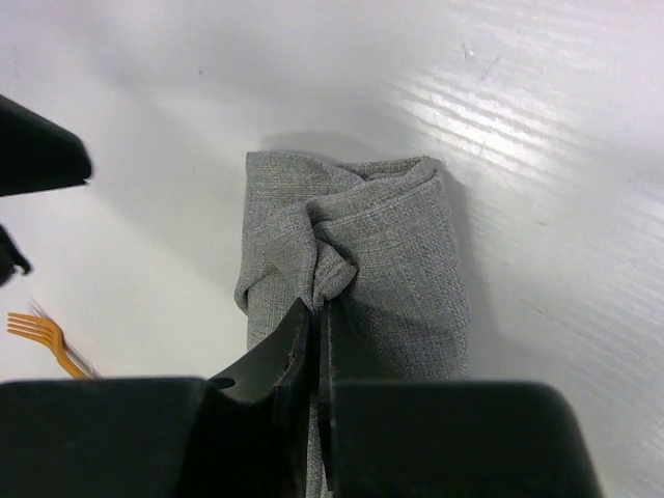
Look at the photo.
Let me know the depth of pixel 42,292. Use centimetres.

30.5

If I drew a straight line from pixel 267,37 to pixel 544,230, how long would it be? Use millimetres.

128

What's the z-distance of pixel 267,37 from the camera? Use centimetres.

16.5

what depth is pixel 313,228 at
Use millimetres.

138

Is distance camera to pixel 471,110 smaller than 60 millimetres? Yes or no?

no

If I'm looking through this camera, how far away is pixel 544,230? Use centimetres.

12.3

